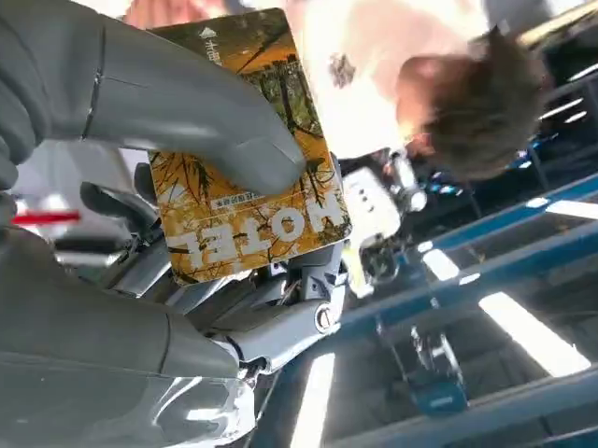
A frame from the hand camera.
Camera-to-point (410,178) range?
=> Approximately 219 cm.
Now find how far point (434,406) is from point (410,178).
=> 120 cm or so.
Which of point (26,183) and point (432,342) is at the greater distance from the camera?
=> My answer is point (432,342).
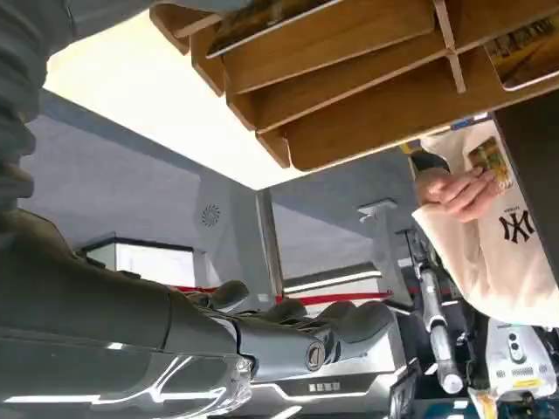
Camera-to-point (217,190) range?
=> Approximately 152 cm.
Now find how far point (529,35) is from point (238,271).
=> 131 cm or so.
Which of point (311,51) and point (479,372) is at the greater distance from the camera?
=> My answer is point (479,372).
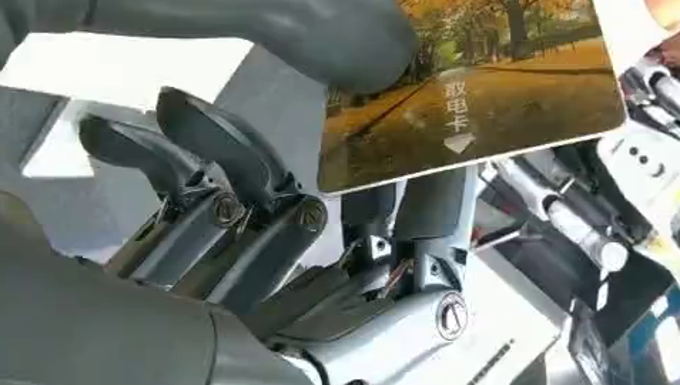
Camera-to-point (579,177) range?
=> Approximately 207 cm.
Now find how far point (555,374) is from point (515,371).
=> 54 cm or so.
